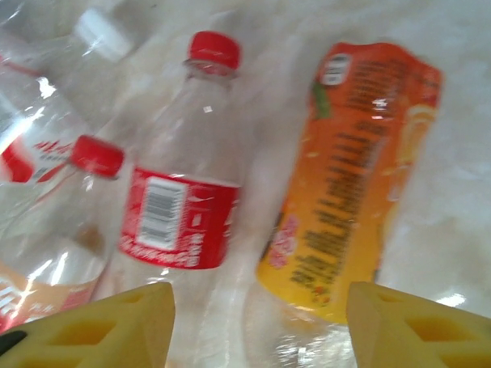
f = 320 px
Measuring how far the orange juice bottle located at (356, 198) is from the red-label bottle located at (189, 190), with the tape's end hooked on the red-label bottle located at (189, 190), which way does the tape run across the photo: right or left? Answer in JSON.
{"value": "right"}
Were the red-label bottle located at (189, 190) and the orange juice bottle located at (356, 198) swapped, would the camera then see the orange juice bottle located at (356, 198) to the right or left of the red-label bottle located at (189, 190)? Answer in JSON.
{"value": "left"}
